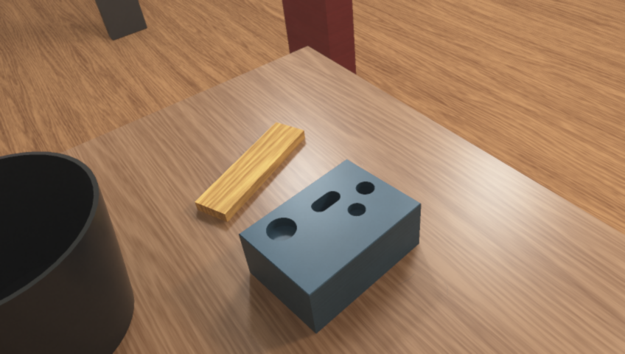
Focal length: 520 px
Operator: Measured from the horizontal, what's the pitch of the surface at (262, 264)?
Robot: 90°.
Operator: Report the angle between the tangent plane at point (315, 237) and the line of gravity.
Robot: 90°.
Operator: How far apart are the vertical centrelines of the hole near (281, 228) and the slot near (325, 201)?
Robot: 1.5 inches.
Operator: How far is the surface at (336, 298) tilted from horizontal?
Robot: 90°.
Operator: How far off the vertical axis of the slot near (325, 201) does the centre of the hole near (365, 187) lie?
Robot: 1.1 inches.
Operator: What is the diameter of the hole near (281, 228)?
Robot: 0.8 inches.
